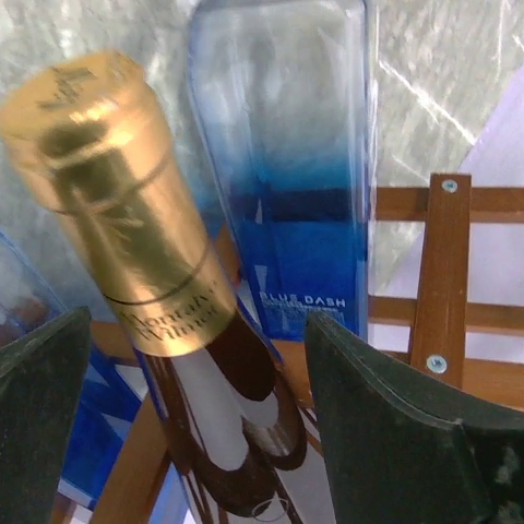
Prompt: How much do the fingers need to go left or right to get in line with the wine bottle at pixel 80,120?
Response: 15mm to the left.

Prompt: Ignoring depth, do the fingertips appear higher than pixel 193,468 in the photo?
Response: Yes.

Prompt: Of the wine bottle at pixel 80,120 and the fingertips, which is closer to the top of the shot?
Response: The wine bottle at pixel 80,120.

